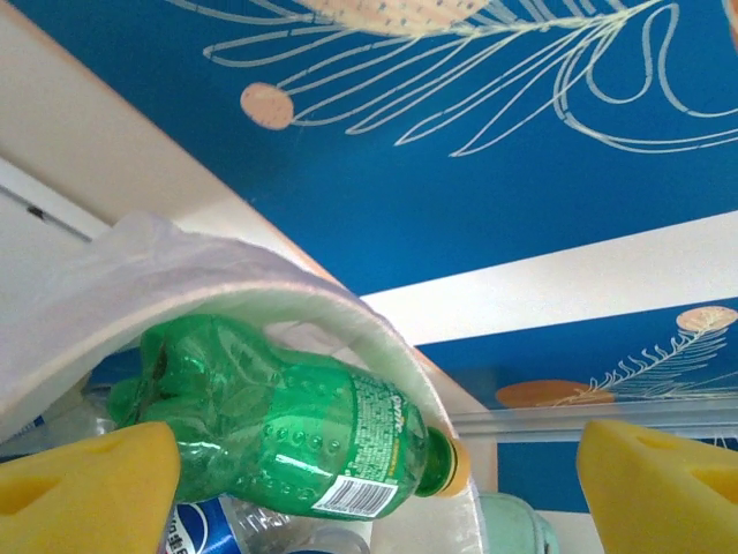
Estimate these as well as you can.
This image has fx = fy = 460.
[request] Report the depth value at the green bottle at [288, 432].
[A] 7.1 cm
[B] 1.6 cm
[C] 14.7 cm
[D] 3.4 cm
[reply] C
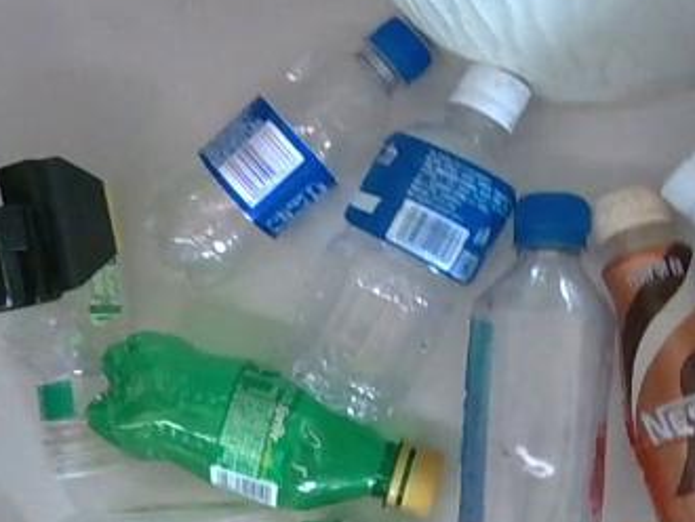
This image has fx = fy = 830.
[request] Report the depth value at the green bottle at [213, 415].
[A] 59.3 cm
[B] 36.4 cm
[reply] B
